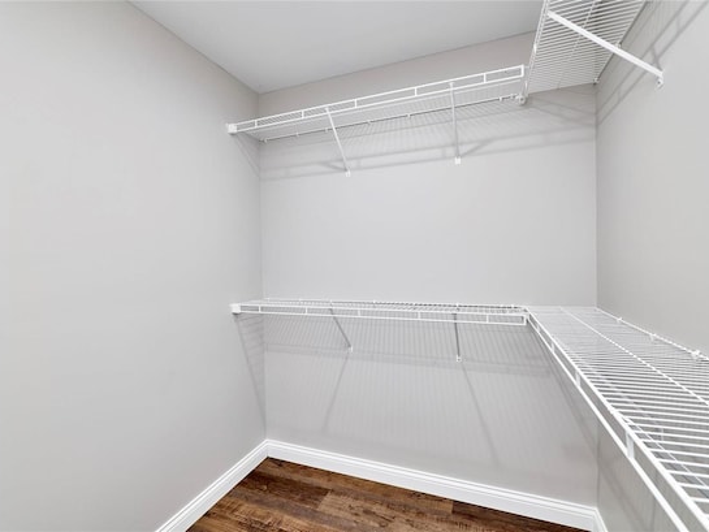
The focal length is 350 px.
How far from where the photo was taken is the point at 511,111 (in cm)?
181

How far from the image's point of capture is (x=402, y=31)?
5.68 ft

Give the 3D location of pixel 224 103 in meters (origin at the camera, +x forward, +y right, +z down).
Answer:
(2.01, -0.75, -0.93)

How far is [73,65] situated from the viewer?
49.5 inches

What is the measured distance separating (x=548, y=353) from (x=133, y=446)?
1934 mm

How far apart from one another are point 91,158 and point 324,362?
5.19 feet

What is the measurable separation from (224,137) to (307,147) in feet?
1.62

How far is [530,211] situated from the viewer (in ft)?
5.89

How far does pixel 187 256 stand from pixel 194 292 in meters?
0.18

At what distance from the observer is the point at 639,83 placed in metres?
1.22

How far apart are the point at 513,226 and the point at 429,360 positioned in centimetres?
84

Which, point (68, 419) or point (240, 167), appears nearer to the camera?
point (68, 419)

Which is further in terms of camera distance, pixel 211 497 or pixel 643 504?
pixel 211 497

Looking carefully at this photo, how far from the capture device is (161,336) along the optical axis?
5.24 feet

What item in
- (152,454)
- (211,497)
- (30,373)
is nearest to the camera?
(30,373)

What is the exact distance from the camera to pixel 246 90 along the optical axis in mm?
2193

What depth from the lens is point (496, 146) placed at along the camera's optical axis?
1837 mm

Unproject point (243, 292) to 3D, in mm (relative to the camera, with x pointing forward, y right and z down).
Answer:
(2152, -684, 160)

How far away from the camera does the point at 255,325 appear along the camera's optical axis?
2251mm

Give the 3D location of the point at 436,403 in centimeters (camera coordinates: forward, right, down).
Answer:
(198, 45, 76)

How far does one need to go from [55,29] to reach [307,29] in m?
0.99

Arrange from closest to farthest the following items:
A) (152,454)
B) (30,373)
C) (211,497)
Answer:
(30,373) → (152,454) → (211,497)

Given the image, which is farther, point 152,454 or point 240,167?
point 240,167
